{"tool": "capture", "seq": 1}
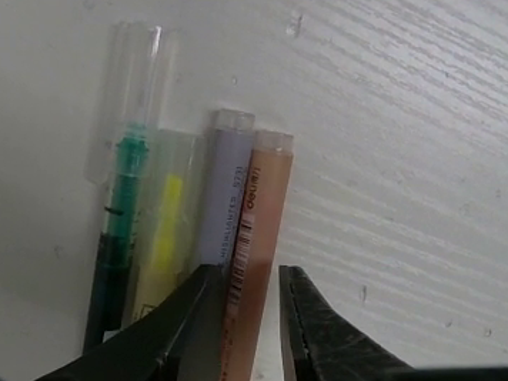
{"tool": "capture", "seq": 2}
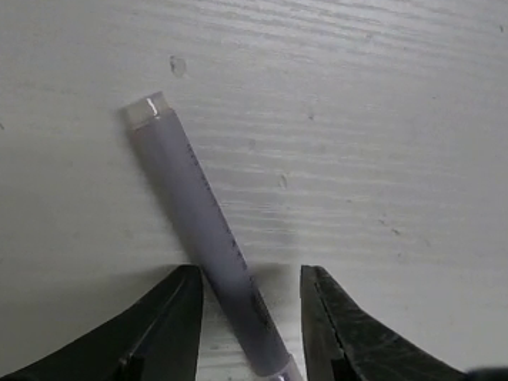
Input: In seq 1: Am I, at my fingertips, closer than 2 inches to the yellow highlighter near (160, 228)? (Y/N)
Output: Y.
